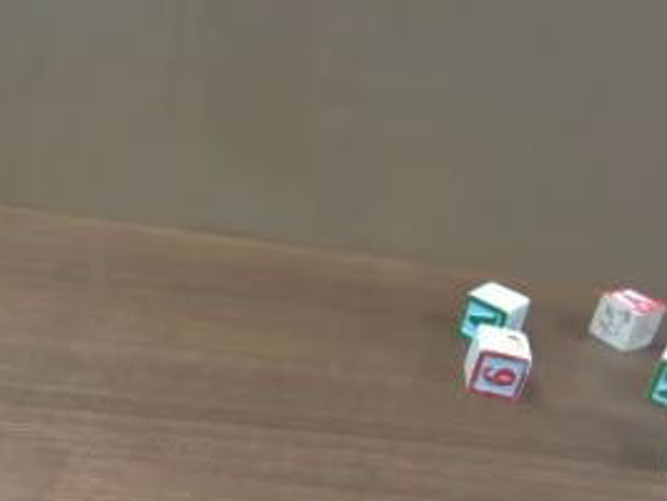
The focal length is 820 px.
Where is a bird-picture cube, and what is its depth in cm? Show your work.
Location: (625, 319)
Edges: (597, 307), (654, 331)
Span in pixels = sqrt((654 - 597)**2 + (331 - 307)**2) = 62 px
Physical span ~ 3.9 cm
Distance = focal length * physical span / span in pixels = 820 * 3.9 / 62 = 51.6 cm
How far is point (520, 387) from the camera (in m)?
0.464
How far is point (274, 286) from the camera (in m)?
0.556
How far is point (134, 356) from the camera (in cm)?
46.0
